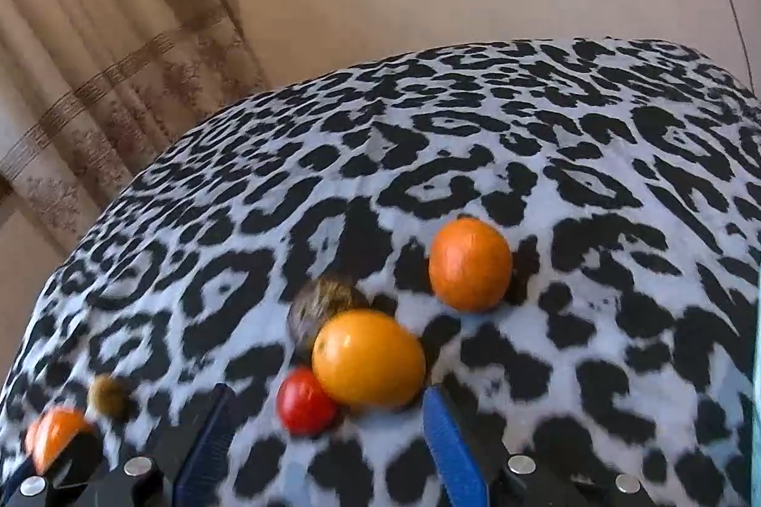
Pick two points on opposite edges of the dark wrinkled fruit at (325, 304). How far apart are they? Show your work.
True size ≈ 3.7 cm
Opposite edges: (290, 337), (349, 284)
Apparent size = √((349 - 290)² + (337 - 284)²) = 79 px
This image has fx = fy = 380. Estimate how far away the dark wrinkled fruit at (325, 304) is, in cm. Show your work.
Distance = focal length × true size / apparent size = 380 × 3.7 / 79 = 17.8 cm
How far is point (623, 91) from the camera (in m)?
0.20
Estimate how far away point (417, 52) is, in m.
0.35
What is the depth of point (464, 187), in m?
0.20
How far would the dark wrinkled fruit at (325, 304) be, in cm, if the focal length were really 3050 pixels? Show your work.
Distance = focal length × true size / apparent size = 3050 × 3.7 / 79 = 142.8 cm
